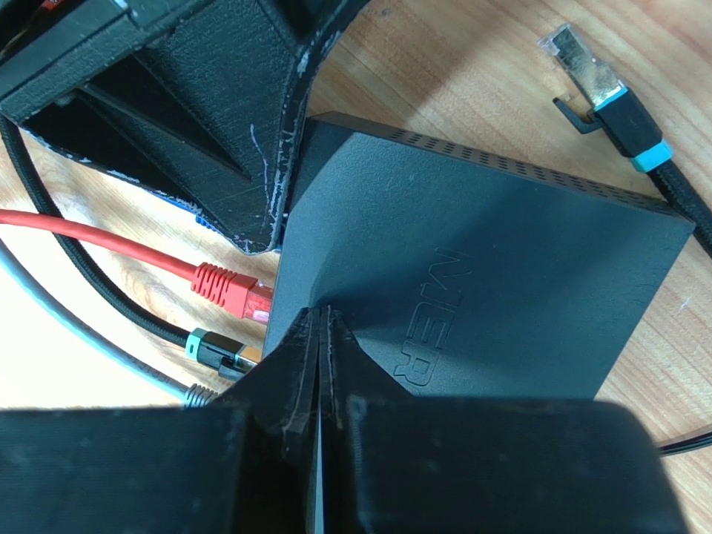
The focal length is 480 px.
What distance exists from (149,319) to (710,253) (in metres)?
0.19

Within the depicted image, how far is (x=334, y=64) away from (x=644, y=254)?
0.10 metres

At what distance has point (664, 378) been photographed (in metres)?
0.16

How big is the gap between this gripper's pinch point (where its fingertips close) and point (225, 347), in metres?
0.04

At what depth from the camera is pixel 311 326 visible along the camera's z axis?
126 millimetres

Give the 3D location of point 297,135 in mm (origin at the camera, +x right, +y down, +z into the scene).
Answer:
(-14, -31, 110)

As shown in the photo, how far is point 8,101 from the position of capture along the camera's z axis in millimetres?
89

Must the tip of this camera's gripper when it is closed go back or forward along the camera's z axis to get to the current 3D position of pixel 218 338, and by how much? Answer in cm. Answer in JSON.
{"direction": "forward", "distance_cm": 2.7}

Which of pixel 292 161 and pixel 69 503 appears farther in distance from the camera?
pixel 292 161

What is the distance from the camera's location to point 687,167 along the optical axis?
0.445ft

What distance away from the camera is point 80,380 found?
23.2 centimetres

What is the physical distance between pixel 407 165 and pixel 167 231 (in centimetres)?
10.7

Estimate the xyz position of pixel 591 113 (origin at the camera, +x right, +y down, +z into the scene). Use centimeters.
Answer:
(6.4, -4.2, 13.4)

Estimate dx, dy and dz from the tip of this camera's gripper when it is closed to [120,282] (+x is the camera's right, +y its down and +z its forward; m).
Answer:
(-0.091, -0.010, 0.053)

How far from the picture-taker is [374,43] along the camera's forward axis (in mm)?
143

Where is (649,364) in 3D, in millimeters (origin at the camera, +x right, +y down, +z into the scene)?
(93, 31, 158)

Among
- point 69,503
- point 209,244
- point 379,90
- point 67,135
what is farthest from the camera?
point 209,244

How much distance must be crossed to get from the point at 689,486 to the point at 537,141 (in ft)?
0.42

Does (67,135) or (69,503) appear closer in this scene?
(69,503)

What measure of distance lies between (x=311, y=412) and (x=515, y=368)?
81 mm

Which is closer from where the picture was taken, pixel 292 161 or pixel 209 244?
pixel 292 161

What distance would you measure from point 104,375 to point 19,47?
0.608ft

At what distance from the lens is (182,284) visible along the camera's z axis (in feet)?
0.64

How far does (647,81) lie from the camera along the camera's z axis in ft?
0.43

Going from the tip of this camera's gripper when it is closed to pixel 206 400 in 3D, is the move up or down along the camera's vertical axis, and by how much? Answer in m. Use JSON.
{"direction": "down", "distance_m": 0.040}

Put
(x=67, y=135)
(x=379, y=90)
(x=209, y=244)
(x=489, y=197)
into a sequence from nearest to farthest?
1. (x=67, y=135)
2. (x=489, y=197)
3. (x=379, y=90)
4. (x=209, y=244)

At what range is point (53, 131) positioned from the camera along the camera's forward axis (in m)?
0.10
